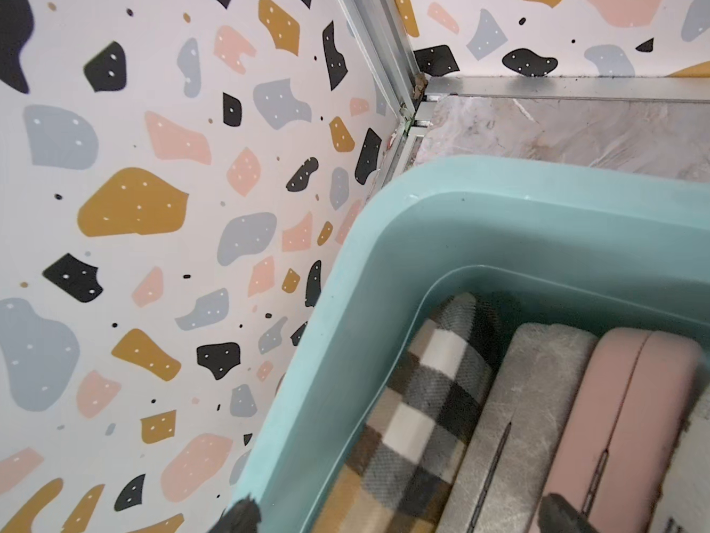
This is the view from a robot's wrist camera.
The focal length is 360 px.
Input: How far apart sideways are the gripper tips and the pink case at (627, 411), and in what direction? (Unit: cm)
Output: right 7
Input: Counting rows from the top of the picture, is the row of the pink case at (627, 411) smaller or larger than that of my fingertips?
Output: smaller
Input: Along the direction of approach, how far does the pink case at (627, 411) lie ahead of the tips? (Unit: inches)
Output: 1
